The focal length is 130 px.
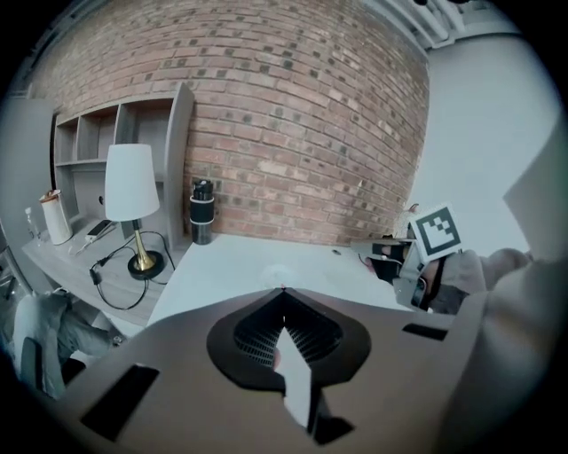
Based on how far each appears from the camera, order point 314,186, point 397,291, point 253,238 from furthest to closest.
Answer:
point 253,238 → point 314,186 → point 397,291

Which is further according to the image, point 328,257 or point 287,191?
point 328,257

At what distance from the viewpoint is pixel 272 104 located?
42.3 cm

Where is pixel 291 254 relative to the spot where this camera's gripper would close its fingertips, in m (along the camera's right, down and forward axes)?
(0.034, 0.083, 0.503)

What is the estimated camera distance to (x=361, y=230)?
793 millimetres

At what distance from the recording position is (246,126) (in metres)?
0.45

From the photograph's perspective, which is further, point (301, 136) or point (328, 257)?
point (328, 257)

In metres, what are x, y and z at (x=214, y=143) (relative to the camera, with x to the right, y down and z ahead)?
(-0.268, -0.323, 0.448)

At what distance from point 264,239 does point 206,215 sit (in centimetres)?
30.5

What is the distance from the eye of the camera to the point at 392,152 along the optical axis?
23.67 inches

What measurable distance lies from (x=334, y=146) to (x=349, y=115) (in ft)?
0.59

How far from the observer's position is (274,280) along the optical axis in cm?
43.4

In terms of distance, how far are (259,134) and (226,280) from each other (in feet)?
1.80

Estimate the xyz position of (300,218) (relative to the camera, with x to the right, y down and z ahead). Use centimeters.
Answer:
(9.0, -3.2, 66.5)

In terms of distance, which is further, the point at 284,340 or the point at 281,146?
the point at 281,146

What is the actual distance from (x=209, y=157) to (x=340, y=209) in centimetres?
67.6

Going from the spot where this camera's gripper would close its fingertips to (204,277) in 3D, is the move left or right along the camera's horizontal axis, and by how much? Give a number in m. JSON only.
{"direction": "left", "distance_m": 0.252}

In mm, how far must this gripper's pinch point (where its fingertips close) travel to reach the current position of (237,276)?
364

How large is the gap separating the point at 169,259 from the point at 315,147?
2.423 feet

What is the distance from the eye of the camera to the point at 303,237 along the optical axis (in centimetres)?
71.7

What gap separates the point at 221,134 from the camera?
43.9 cm

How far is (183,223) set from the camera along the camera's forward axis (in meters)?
0.54

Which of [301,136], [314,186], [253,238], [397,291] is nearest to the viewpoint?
[397,291]

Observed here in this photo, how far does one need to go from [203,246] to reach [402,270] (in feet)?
1.97

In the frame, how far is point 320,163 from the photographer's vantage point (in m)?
0.57

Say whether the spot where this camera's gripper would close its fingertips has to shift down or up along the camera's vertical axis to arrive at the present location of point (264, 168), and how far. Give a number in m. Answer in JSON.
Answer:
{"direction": "up", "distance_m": 0.287}

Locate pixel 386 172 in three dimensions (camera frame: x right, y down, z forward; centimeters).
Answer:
(61.9, -31.3, 65.2)
